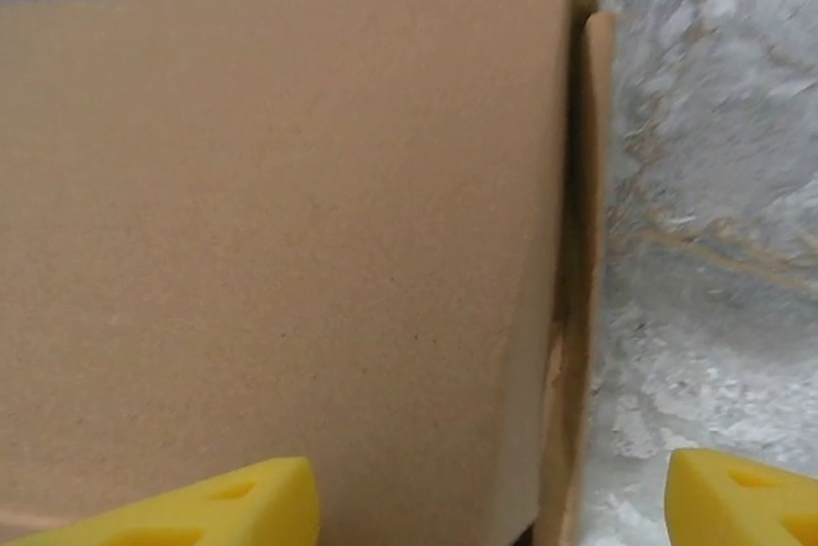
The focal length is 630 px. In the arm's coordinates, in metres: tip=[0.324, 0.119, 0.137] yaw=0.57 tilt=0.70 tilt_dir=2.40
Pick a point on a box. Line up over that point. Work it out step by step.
Box: pixel (280, 221)
Spot straight below the gripper: (567, 432)
Offset right in the picture ≈ -0.060 m
Offset up in the picture ≈ 0.055 m
Picture right, in the arm's axes = (cos(yaw), sin(yaw)) = (cos(0.57), sin(0.57)) = (0.842, 0.540)
Picture up, in the arm's axes = (-sin(yaw), cos(yaw)) = (-0.540, 0.842)
Move = offset right × picture right + offset up × picture up = -0.060 × (0.842, 0.540) + 0.055 × (-0.540, 0.842) = (-0.080, 0.014) m
Target = tip + move = (0.324, 0.119) + (-0.080, 0.014) = (0.244, 0.133) m
Distance to move = √((-0.080)² + 0.014²) = 0.081 m
Lined up already (within 0.02 m)? 0.081 ≥ 0.02, so no
